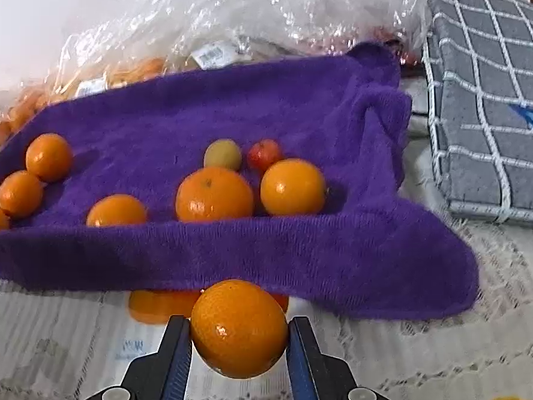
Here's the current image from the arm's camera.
**Question:** Measuring in pixels up from the bottom edge of the photo, is the orange at (239,329) at a lesser height than the small red fruit at (266,153)?
**Answer:** Yes.

**Question:** For an observer way out past the small red fruit at (266,153) and the orange at (239,329), facing the camera, which would be the foreground object, the small red fruit at (266,153) or the orange at (239,329)?
**Answer:** The small red fruit.

**Question:** The purple towel at (376,256) would fall on which page of a book spread, right or left, if the image is printed mirrored?
**Answer:** Left.

